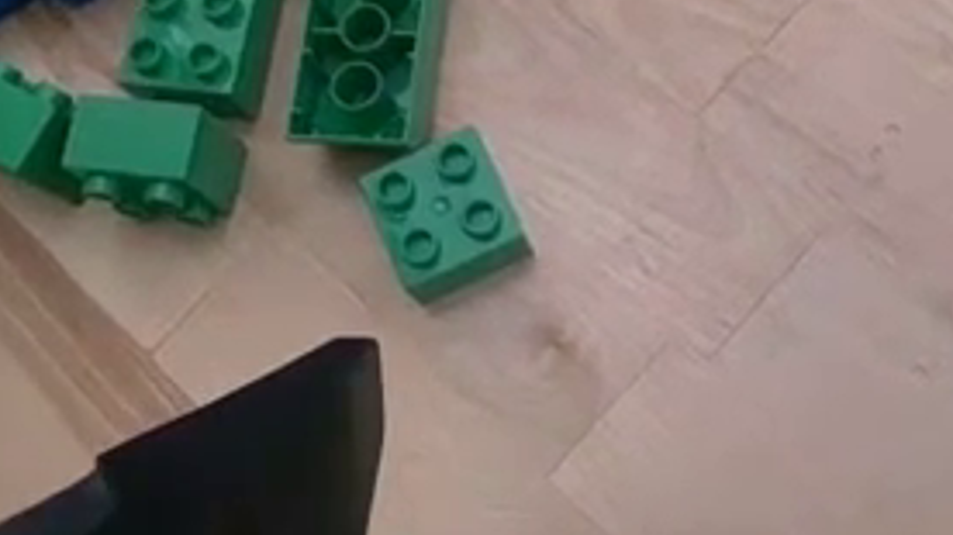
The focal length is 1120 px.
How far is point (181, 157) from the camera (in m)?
0.27
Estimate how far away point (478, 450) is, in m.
0.27
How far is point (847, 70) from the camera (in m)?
0.29
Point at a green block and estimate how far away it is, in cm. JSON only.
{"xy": [440, 201], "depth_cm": 27.3}
